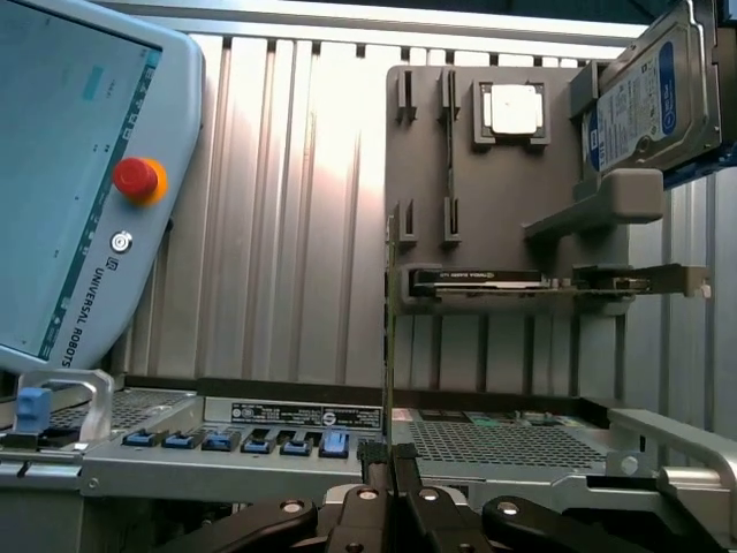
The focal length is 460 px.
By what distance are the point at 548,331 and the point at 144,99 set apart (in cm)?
38.3

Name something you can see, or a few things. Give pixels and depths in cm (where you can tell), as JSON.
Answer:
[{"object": "ram", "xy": [389, 323]}, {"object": "upright expansion card", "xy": [484, 280], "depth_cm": 30.9}, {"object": "silver hard drive", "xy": [656, 97], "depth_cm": 28.8}, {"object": "square processor chip", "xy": [513, 112], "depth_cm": 37.7}, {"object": "teach pendant", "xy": [80, 174], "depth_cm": 35.7}, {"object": "fixture", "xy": [484, 174], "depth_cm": 38.7}]

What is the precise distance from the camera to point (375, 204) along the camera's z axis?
39.1cm

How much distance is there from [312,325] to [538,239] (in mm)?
201

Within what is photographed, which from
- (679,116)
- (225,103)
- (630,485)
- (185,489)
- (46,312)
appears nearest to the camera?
(185,489)

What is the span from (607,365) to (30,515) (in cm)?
40.9

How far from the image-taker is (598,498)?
0.230 meters

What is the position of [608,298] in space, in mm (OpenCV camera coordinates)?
(185, 13, 345)

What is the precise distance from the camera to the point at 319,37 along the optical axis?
1.321 ft

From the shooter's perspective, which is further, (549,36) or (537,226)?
(549,36)

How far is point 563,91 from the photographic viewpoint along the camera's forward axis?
395mm

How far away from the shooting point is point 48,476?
0.212 m

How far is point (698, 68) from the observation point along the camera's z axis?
0.834 ft

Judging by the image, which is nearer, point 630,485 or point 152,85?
point 630,485

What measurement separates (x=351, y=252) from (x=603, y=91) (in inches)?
9.27

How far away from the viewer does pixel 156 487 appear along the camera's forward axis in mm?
211

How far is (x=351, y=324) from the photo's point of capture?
38.2 cm

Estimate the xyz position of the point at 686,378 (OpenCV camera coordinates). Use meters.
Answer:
(0.278, 0.084, 0.390)
